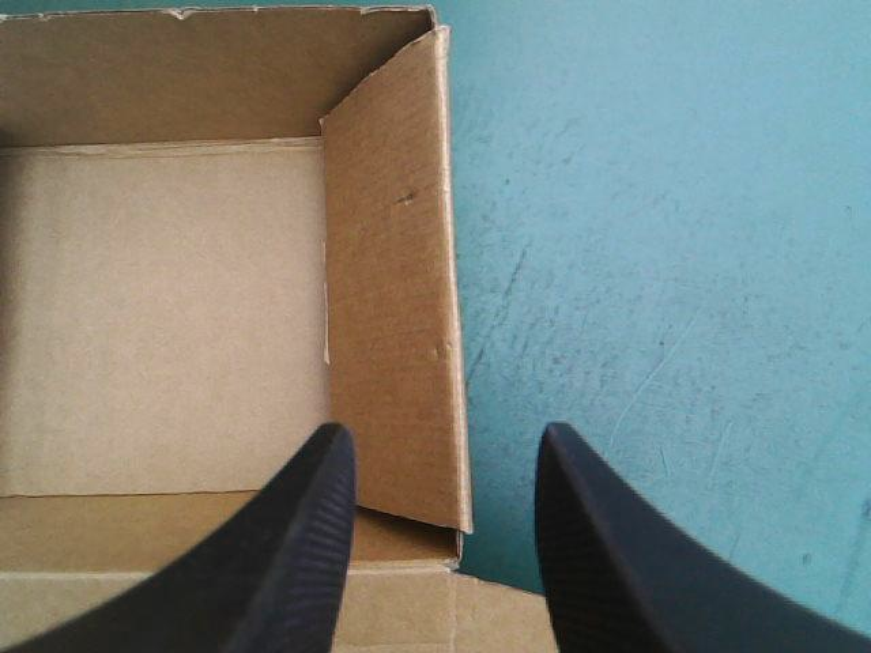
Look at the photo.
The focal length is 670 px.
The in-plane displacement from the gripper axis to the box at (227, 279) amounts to 10 cm left and 4 cm down.
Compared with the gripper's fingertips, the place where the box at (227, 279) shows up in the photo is higher.
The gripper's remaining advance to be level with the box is 21 cm.
